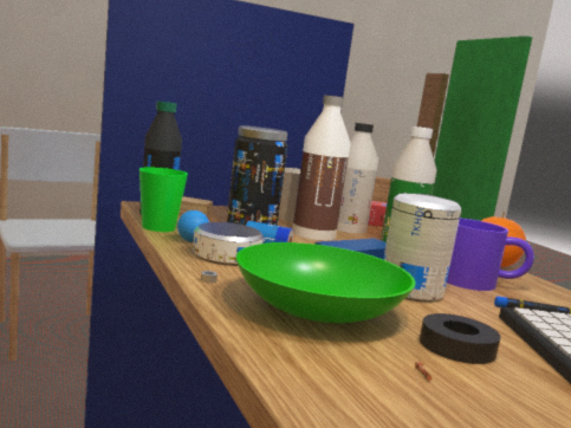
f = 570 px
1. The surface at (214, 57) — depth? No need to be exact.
1223mm.
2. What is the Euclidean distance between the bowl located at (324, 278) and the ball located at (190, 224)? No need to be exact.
203mm.
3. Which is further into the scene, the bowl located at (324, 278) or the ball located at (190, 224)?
The ball.
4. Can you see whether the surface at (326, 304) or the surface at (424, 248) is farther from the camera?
The surface at (424, 248).
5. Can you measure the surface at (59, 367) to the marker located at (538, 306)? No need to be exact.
1959mm.
